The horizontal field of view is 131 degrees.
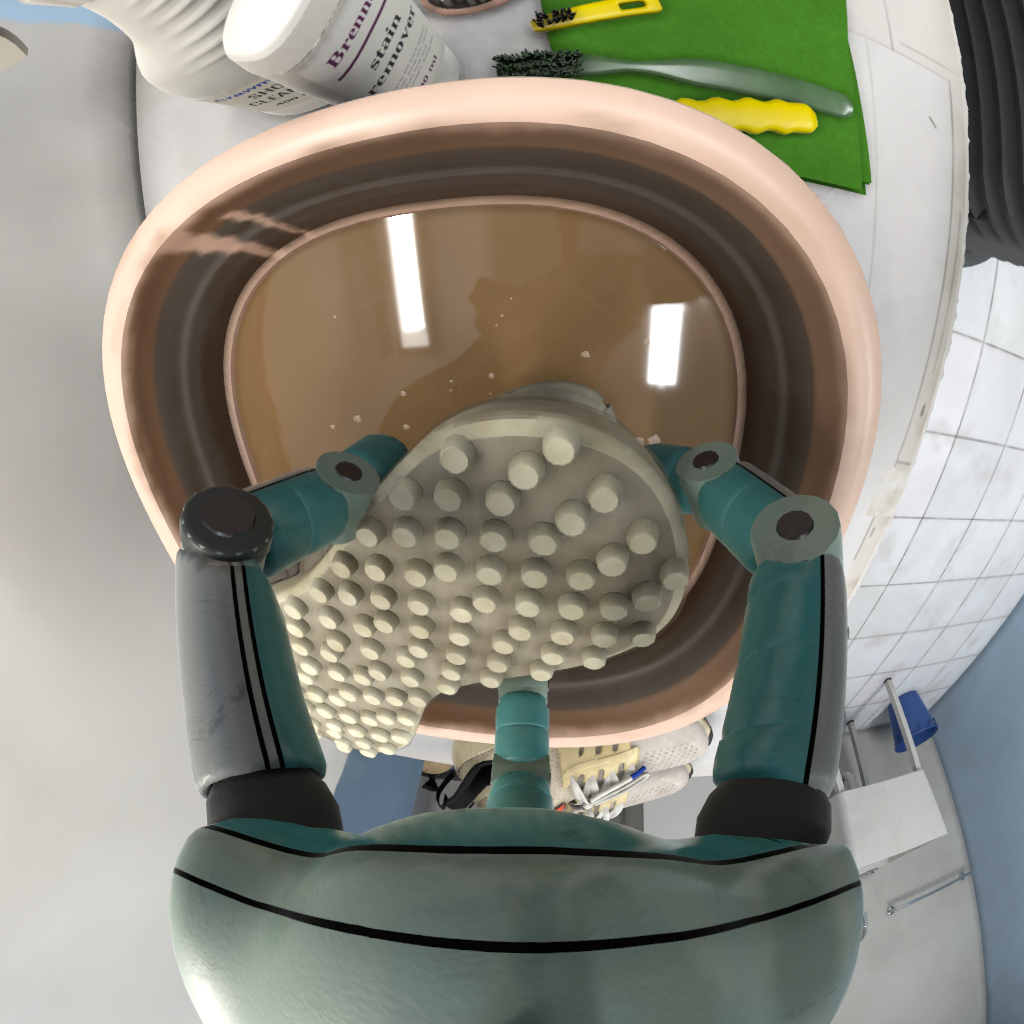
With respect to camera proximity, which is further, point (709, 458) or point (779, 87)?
point (779, 87)

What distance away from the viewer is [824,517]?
2.60 inches

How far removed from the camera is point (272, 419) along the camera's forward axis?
0.224 metres

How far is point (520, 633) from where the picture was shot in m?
0.111

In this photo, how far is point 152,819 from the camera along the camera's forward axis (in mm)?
206

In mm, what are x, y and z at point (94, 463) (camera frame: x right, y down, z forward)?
(-271, -31, 200)

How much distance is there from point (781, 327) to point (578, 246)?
8.6cm

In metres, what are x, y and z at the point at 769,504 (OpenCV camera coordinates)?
(0.050, -0.001, 0.076)

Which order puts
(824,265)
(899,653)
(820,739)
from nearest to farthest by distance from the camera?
(820,739), (824,265), (899,653)

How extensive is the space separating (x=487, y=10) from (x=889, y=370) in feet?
1.031

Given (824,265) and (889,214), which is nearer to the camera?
(824,265)

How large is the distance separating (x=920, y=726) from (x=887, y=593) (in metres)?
1.068

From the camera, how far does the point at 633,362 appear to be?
0.186 meters

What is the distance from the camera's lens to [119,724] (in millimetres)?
202

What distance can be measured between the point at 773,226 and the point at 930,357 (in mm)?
227

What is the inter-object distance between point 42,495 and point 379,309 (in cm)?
23.3

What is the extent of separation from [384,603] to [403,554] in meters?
0.017

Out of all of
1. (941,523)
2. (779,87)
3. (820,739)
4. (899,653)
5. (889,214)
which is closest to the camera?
(820,739)

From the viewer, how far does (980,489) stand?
3.016 feet

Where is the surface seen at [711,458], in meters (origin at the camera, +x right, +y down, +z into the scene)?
(0.047, -0.013, 0.098)

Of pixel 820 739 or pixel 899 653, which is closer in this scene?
pixel 820 739

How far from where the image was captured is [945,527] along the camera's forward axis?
1.028 m

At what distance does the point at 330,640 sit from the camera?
0.130 meters
